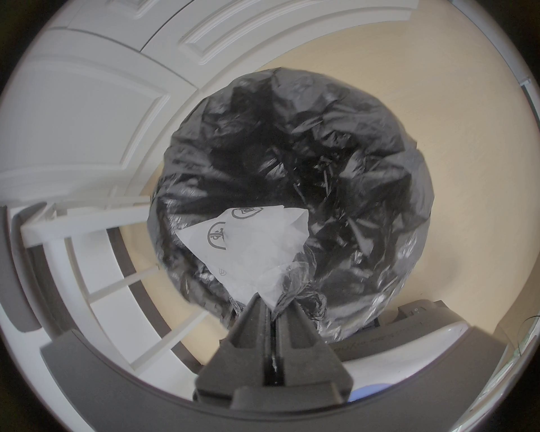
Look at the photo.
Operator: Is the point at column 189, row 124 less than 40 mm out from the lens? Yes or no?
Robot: no
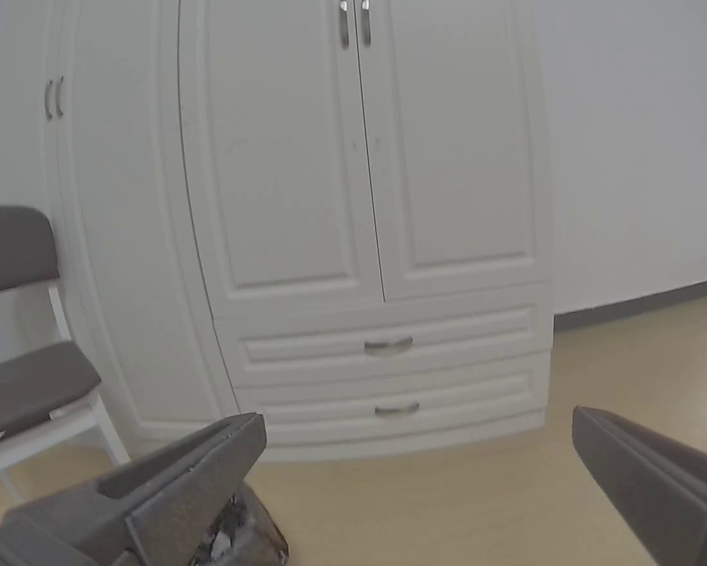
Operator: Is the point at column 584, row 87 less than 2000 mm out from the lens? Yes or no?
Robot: yes
